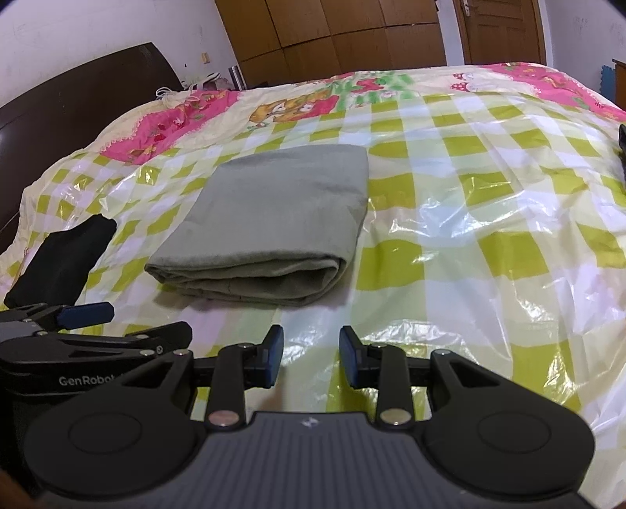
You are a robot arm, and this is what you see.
Operator: what depth is the spot at pixel (219, 499) at
(in millimetres)
Robot: 33
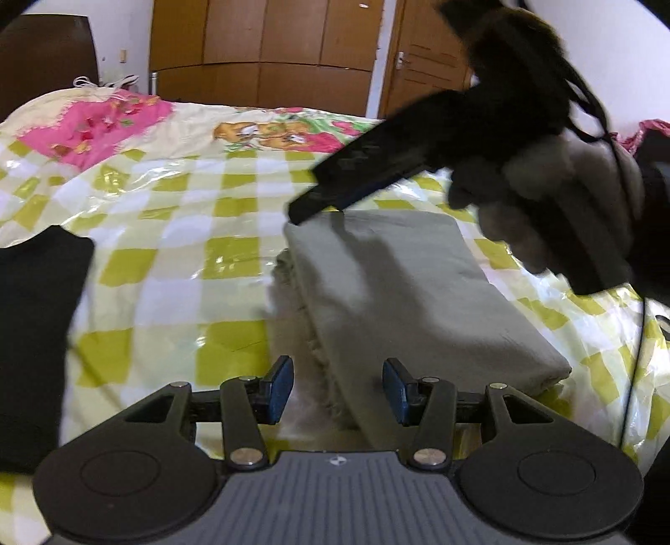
Operator: what depth is the spot at pixel (228, 190) at
(in millimetres)
Robot: 420
